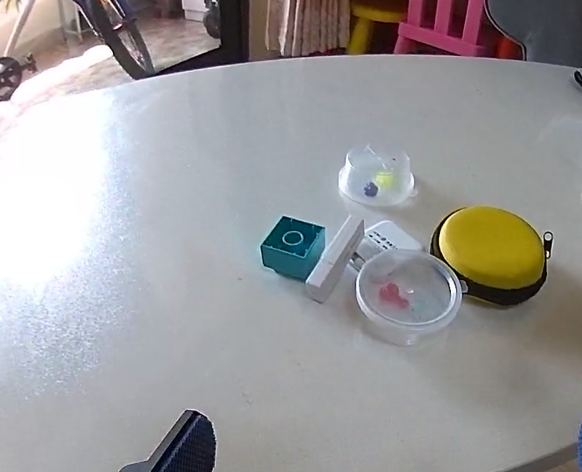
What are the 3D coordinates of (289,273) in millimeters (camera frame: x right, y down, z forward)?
(-1, 24, 286)

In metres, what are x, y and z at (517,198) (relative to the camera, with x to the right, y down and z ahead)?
(0.187, -0.035, 0.342)

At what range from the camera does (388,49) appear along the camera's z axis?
4.864ft

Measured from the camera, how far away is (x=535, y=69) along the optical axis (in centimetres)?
57.7

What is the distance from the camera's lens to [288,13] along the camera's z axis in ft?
4.45

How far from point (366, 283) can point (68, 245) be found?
0.787 feet

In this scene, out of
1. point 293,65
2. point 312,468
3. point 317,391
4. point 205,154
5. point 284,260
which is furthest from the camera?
point 293,65

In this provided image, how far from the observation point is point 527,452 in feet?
0.62

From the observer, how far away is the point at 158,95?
0.52 m

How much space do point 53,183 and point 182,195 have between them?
15.5 centimetres

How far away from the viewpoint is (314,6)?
4.410 feet

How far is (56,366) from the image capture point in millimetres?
253

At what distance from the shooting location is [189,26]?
2.18 m

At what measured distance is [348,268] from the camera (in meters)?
0.29

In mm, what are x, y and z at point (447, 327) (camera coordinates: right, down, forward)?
(93, 55, 253)

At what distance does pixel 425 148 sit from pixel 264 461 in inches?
12.14

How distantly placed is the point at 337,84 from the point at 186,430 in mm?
473

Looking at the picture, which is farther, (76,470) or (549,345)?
(549,345)

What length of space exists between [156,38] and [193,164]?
2036 millimetres

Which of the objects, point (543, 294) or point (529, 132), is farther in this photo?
point (529, 132)

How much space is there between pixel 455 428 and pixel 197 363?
14.9 cm

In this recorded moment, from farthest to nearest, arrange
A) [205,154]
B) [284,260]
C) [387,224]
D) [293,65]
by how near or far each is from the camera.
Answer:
1. [293,65]
2. [205,154]
3. [387,224]
4. [284,260]

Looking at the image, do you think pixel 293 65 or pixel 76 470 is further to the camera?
pixel 293 65
